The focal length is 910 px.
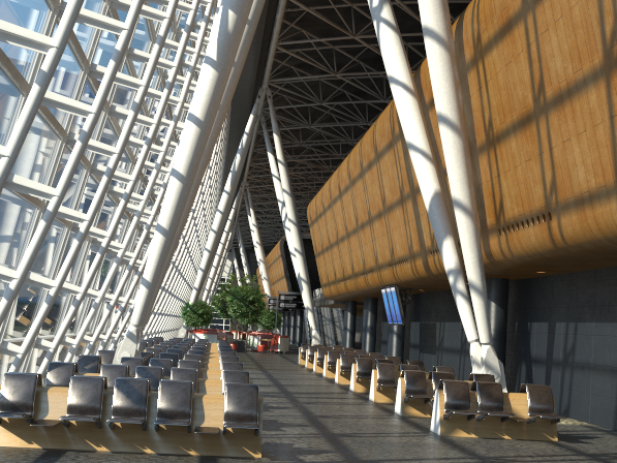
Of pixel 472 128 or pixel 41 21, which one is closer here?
pixel 41 21

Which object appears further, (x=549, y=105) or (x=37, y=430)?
(x=549, y=105)

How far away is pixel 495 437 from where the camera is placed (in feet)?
47.3

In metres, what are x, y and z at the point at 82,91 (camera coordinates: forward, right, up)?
(14.03, -3.48, 2.14)

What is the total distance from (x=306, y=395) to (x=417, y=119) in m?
6.89

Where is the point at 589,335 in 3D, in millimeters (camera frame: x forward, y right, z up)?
(18294, 5564, -2076)

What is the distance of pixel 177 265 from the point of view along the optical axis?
38.0 m

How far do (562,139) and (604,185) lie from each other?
1.41 metres

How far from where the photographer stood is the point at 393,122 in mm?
25475

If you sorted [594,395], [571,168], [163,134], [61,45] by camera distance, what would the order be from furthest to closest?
[163,134], [594,395], [571,168], [61,45]

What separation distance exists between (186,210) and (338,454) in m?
9.82

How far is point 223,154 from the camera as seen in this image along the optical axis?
5225 cm

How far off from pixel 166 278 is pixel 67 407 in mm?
24625

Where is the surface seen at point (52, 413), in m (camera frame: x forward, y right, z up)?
(10.77, -3.11, -2.21)

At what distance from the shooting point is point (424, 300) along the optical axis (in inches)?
1288

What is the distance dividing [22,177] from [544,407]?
28.7ft

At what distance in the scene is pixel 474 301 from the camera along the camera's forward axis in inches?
752

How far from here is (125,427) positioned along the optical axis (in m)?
10.8

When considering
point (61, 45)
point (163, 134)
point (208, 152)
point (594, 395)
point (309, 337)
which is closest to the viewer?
point (61, 45)

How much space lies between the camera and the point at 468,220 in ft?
61.6

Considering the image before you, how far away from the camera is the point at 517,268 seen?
19.1 metres

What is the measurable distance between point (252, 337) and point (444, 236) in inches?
1255
